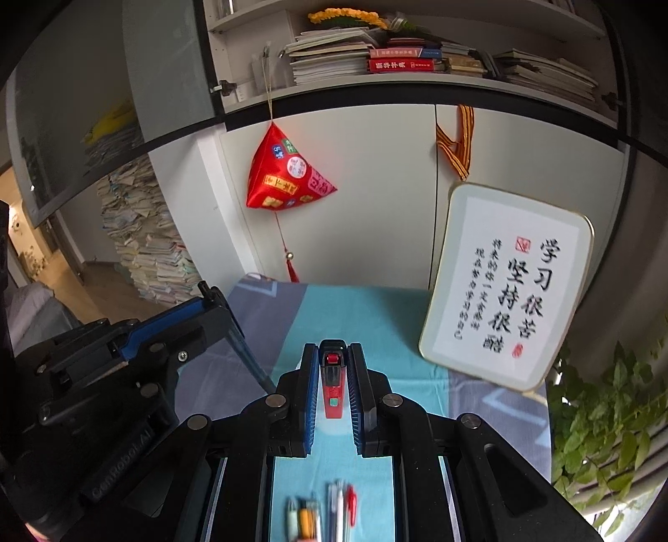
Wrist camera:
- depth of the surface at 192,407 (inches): 12.7
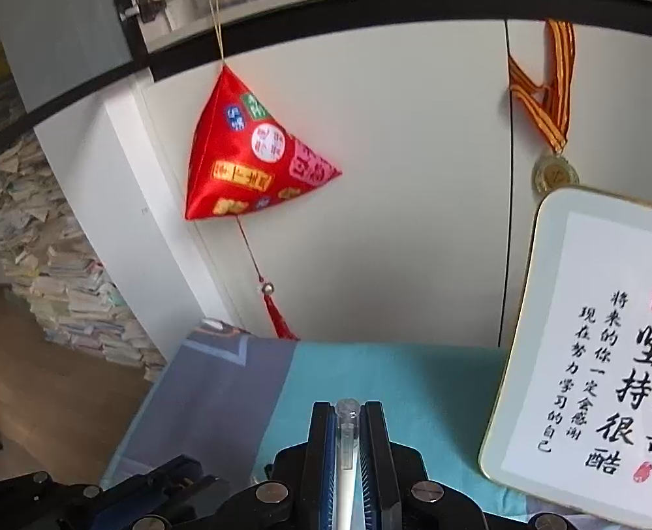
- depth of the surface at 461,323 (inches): 25.7
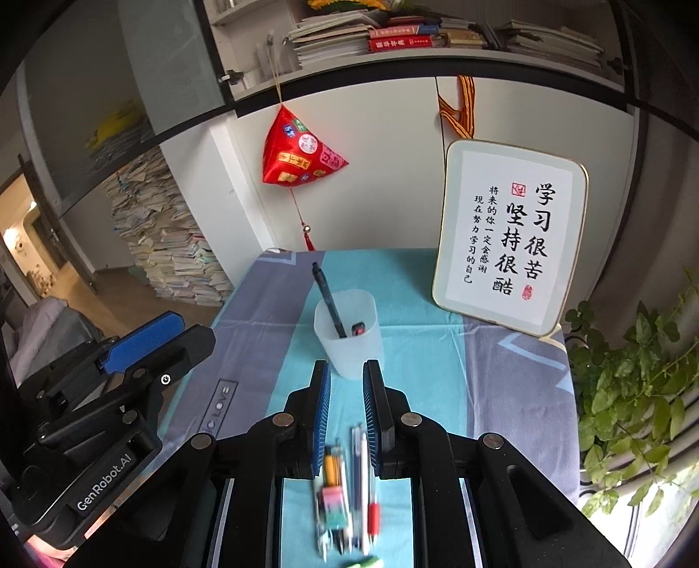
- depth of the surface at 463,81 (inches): 14.7
